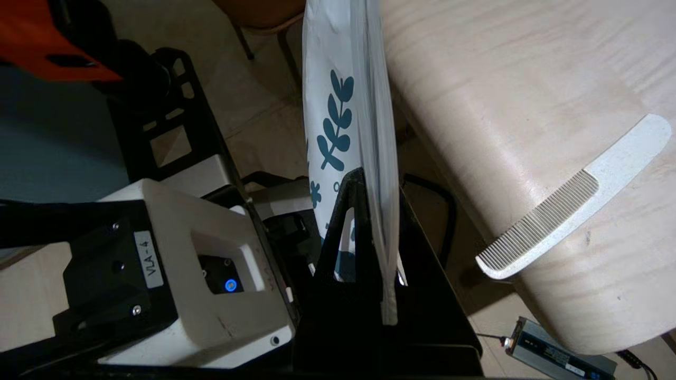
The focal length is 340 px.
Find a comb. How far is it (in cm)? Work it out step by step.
Pixel: (576, 197)
Edge pixels: (563, 183), (591, 216)
Size in pixels = √((591 − 563)² + (216 − 183)²) = 43 px
Real size ≈ 2.9 cm
Distance from the camera = focal length × real size ÷ size in pixels = 340 × 2.9 ÷ 43 = 22.9 cm
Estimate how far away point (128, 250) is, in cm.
22.5
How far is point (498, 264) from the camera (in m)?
0.237
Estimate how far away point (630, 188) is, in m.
0.237
